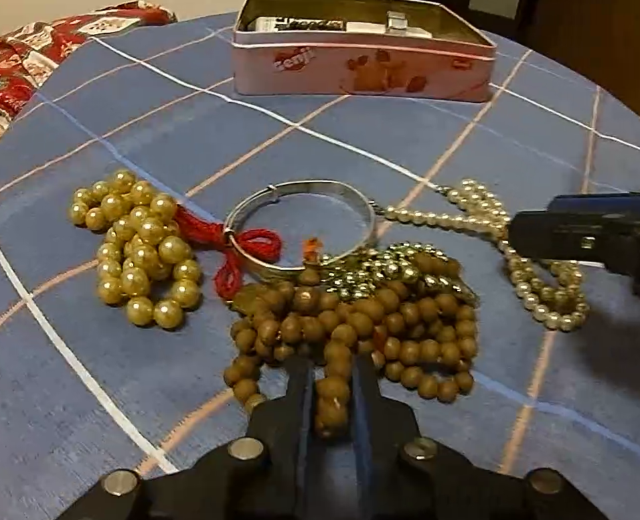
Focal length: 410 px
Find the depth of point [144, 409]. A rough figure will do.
12 cm
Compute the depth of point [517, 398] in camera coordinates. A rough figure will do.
13 cm
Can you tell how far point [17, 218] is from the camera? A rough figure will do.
17 cm
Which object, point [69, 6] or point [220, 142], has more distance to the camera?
point [69, 6]
